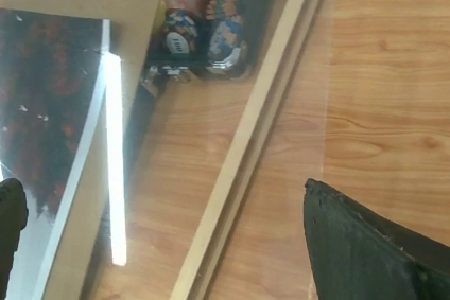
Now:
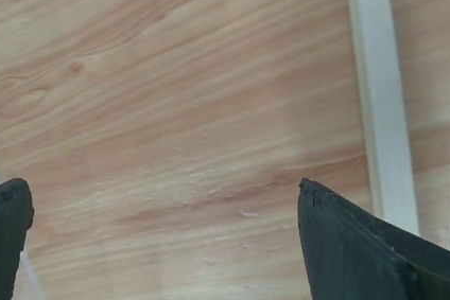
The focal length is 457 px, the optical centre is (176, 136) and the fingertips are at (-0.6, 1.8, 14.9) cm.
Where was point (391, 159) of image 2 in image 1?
out of view
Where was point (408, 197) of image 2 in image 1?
out of view
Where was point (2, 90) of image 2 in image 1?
[330, 127]
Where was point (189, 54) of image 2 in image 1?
out of view
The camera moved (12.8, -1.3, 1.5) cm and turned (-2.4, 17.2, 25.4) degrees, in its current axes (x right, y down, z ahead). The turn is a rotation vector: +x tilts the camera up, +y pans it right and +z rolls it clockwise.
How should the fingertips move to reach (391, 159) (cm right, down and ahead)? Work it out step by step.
In image 1: out of view, so can't triangulate
Estimated depth ~ 22.6 cm
Right of the camera = (x - centre x) * depth / focal length = (391 - 176) * 22.6 / 457 = 10.6 cm
Down from the camera = (y - centre y) * depth / focal length = (159 - 136) * 22.6 / 457 = 1.1 cm
From the fingertips = (right, down, depth) - fingertips = (10.6, 1.1, 22.6) - (-0.6, 1.8, 14.9) = (11.2, -0.7, 7.7) cm
Would closing now pinch that exact spot? no
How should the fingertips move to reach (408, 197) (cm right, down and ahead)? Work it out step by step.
In image 1: out of view, so can't triangulate
Estimated depth ~ 21.9 cm
Right of the camera = (x - centre x) * depth / focal length = (408 - 176) * 21.9 / 457 = 11.1 cm
Down from the camera = (y - centre y) * depth / focal length = (197 - 136) * 21.9 / 457 = 2.9 cm
From the fingertips = (right, down, depth) - fingertips = (11.1, 2.9, 21.9) - (-0.6, 1.8, 14.9) = (11.7, 1.1, 7.0) cm
Would closing now pinch that exact spot? no
